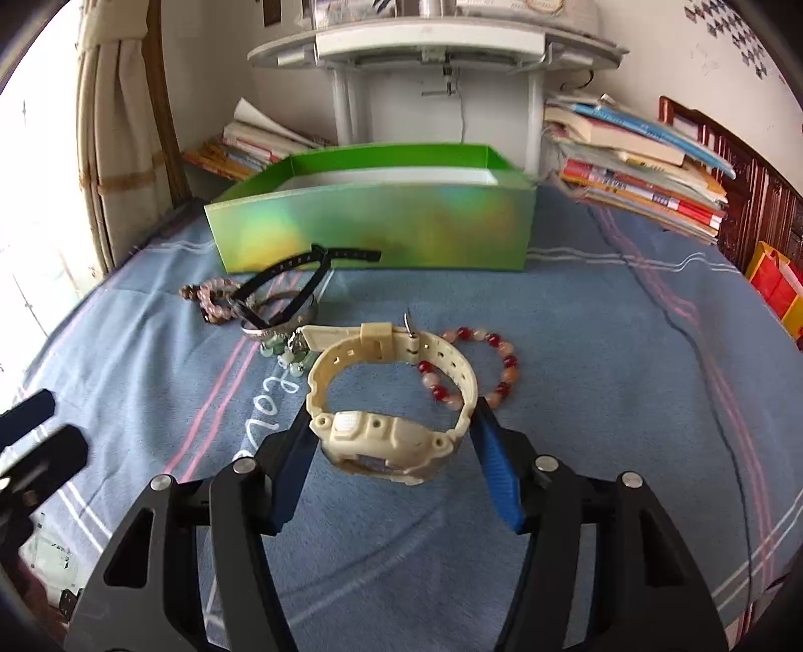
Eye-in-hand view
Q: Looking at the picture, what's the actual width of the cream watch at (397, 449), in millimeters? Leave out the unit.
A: 61
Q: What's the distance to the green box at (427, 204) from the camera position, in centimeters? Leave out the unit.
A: 21.0
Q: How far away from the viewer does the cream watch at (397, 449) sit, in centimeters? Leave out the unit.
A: 8.7
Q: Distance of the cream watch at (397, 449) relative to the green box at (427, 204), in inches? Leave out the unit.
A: 6.9
